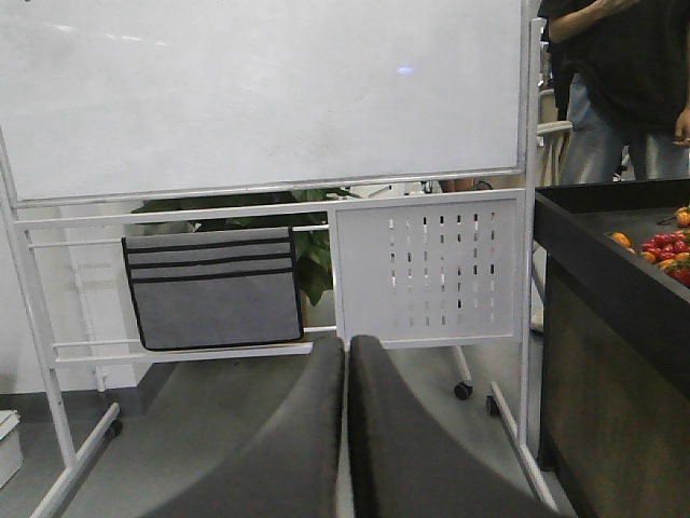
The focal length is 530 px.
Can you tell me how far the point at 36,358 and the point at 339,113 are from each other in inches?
51.72

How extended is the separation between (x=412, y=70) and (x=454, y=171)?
0.235m

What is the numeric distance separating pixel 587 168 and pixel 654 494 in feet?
4.032

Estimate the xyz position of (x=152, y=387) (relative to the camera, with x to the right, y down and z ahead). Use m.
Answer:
(-0.656, 0.497, 1.855)

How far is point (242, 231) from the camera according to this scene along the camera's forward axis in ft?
4.063

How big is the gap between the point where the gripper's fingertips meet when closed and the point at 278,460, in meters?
0.050

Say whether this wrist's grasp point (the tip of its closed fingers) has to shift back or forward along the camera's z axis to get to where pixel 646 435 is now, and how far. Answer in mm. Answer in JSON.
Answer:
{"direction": "forward", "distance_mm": 766}

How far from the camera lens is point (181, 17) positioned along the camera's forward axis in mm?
1100

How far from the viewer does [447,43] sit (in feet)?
3.629

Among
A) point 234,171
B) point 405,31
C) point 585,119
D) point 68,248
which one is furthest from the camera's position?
point 585,119

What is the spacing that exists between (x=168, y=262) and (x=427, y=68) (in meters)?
0.727

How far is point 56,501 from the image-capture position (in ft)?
4.430

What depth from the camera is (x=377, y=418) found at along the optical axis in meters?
0.083

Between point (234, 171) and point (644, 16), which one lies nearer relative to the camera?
point (234, 171)

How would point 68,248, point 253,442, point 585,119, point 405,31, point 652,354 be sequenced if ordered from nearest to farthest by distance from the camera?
1. point 253,442
2. point 652,354
3. point 405,31
4. point 68,248
5. point 585,119

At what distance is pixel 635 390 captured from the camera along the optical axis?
0.910m

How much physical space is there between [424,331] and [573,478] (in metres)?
0.458

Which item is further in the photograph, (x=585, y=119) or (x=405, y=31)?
(x=585, y=119)

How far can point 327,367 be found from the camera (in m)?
0.100

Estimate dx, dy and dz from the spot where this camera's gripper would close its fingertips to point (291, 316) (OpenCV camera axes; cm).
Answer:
(-12.3, 14.6, 116.9)

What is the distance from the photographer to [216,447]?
63.07 inches

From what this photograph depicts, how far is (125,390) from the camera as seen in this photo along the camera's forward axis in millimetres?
1746

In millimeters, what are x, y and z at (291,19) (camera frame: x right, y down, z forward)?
(-104, -460, 1097)

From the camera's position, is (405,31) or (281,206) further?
(281,206)

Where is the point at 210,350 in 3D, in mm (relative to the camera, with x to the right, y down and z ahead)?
(-329, 265, 1336)

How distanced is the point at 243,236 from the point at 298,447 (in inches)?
46.66

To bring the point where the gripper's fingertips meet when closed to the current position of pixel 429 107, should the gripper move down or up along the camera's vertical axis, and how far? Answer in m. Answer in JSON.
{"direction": "up", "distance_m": 0.324}
